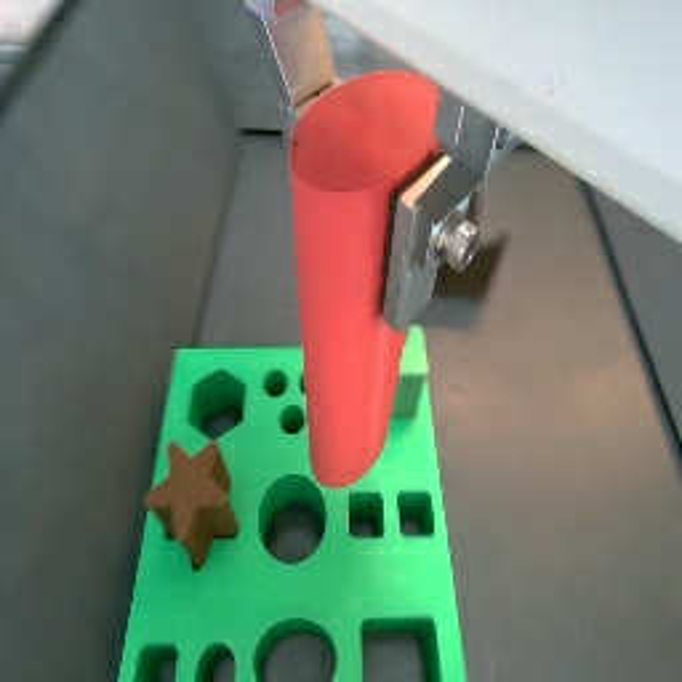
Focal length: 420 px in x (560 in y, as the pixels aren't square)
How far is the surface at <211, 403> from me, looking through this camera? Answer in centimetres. 39.8
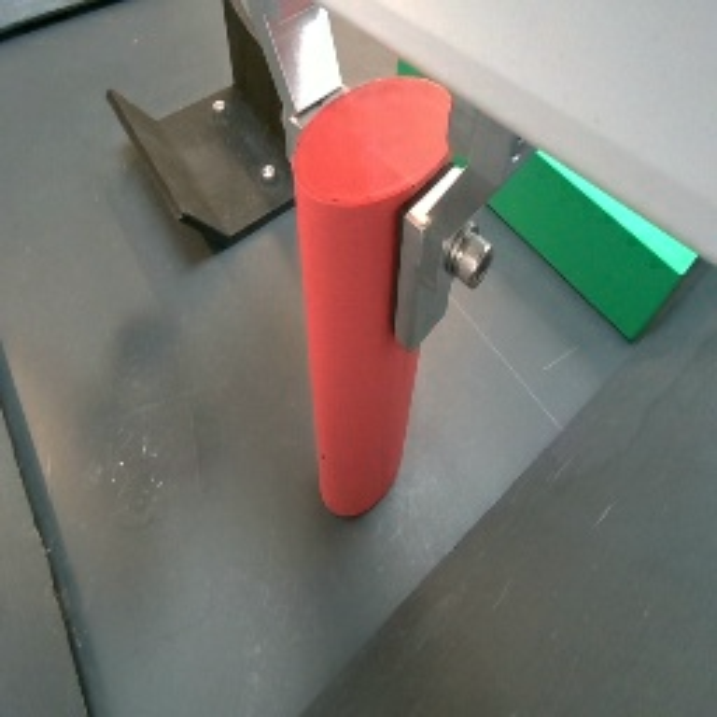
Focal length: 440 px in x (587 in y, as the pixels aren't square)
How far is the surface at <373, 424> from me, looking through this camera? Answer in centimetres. 18.3
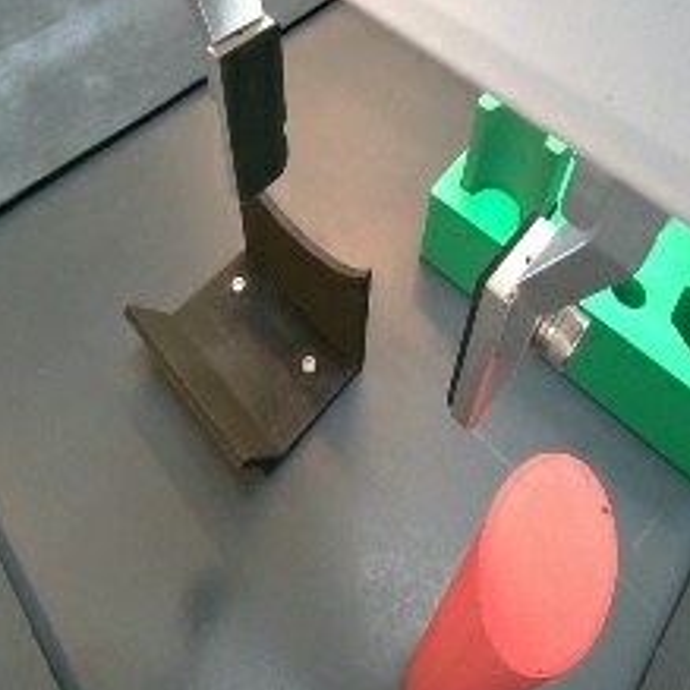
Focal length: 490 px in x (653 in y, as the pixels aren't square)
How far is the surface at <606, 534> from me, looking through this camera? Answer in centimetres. 14.1
